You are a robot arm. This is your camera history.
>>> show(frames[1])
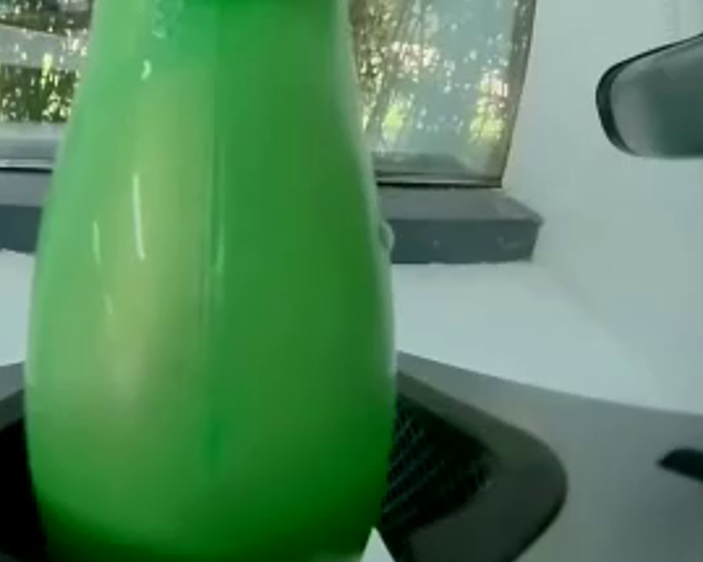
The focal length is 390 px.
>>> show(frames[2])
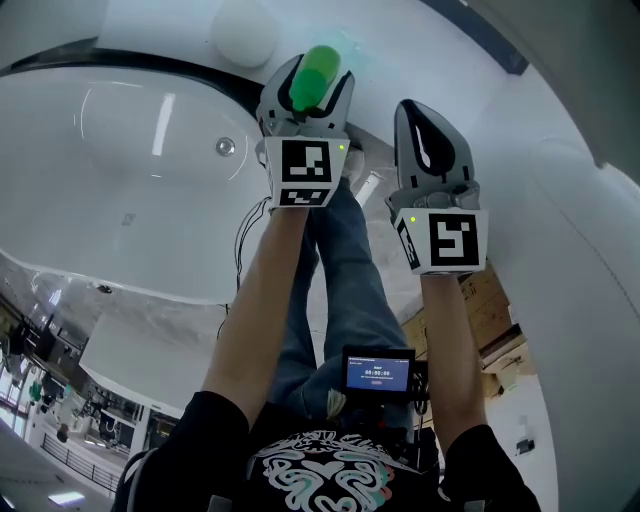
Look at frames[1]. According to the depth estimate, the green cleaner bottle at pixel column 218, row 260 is 4.9 centimeters from the camera.
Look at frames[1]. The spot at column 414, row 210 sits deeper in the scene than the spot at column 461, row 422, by 28.1 centimeters.
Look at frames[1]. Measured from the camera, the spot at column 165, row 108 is 4.4 centimeters away.
